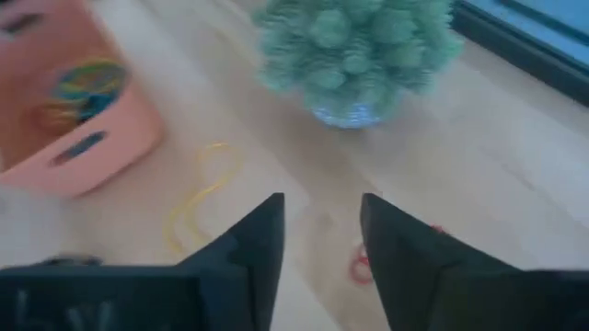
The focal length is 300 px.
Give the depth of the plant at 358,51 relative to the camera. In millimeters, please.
182 millimeters
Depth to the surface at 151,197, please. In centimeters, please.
27.9 centimeters
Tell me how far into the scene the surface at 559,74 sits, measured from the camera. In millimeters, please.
278 millimeters
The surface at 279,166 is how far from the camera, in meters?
0.278 meters
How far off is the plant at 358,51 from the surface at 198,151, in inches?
7.3 inches
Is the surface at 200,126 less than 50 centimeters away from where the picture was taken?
yep
